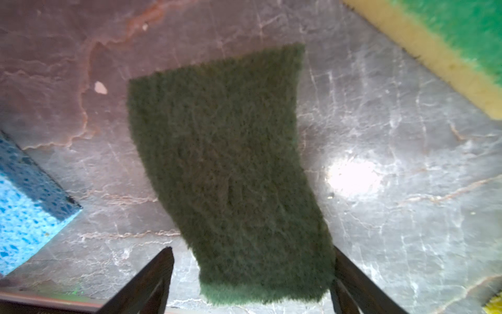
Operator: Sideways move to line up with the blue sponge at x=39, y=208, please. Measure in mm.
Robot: Left: 118 millimeters.
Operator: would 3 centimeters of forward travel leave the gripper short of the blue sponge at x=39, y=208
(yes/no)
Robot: No.
